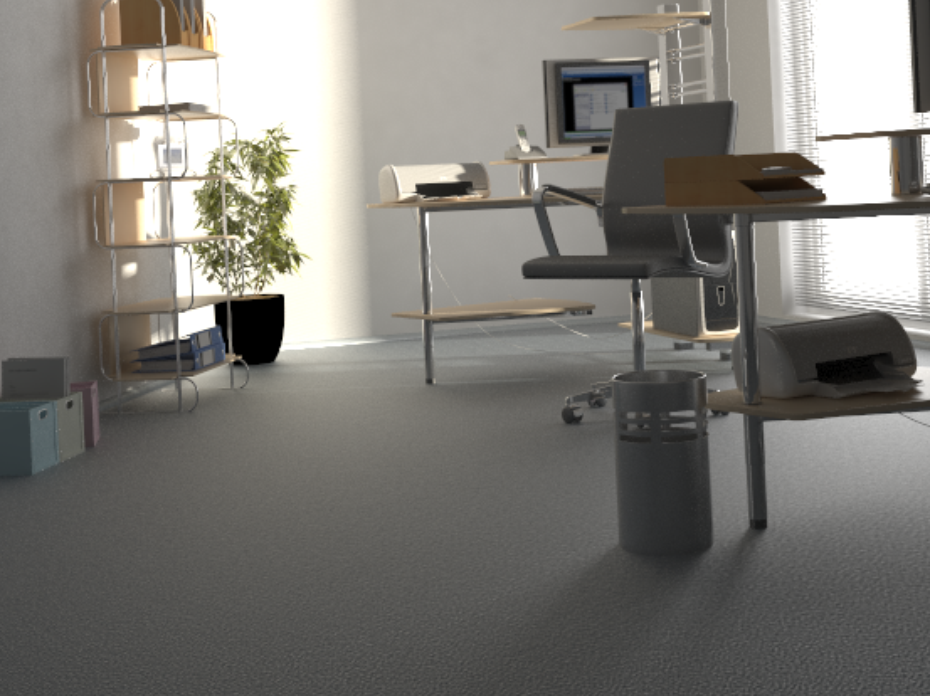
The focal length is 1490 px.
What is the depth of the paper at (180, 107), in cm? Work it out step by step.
Endpoints: (138, 108), (209, 107)
True size: about 28.6 cm
Apparent size = sqrt((209 - 138)^2 + (108 - 107)^2) = 71 px
Distance from the camera = focal length * true size / apparent size = 1490 * 28.6 / 71 = 600.2 cm
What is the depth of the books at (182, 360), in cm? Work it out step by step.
Endpoints: (138, 360), (225, 358)
True size: about 34.3 cm
Apparent size = sqrt((225 - 138)^2 + (360 - 358)^2) = 87 px
Distance from the camera = focal length * true size / apparent size = 1490 * 34.3 / 87 = 587.4 cm
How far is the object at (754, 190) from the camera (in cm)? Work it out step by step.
Endpoints: (666, 196), (821, 190)
True size: about 37.0 cm
Apparent size = sqrt((821 - 666)^2 + (196 - 190)^2) = 155 px
Distance from the camera = focal length * true size / apparent size = 1490 * 37.0 / 155 = 355.7 cm
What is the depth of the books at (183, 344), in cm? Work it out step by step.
Endpoints: (138, 360), (222, 335)
True size: about 34.5 cm
Apparent size = sqrt((222 - 138)^2 + (360 - 335)^2) = 88 px
Distance from the camera = focal length * true size / apparent size = 1490 * 34.5 / 88 = 584.1 cm
